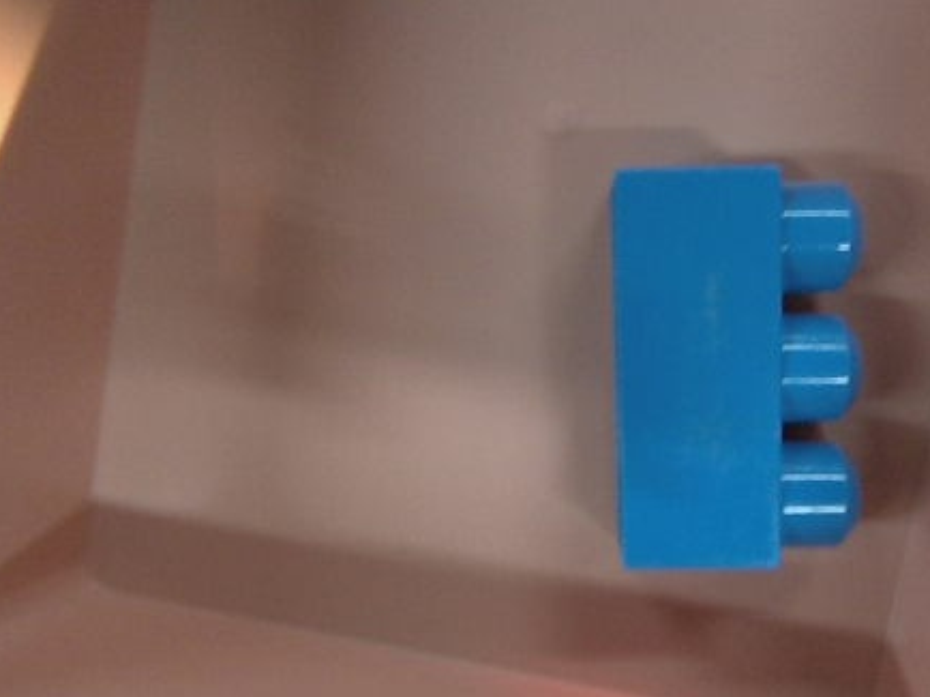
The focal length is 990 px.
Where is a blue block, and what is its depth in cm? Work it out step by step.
Pixel: (716, 372)
Opposite edges: (736, 168), (736, 567)
Size in pixels = 567 − 168 = 399 px
Physical size ≈ 9.6 cm
Depth = focal length × physical size / size in pixels = 990 × 9.6 / 399 = 23.8 cm
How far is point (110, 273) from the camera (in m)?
0.283
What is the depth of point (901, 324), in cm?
26.9
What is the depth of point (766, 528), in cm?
24.2
